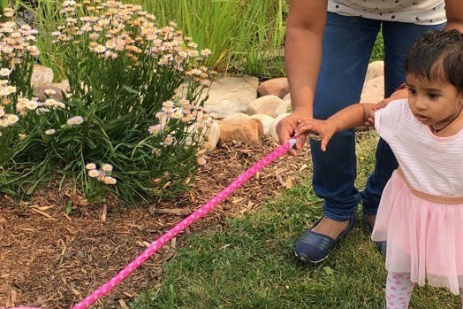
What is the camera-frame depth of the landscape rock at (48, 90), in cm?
332.0
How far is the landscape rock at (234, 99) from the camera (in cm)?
439.8
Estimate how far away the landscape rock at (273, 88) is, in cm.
438.7
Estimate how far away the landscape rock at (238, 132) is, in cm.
373.8
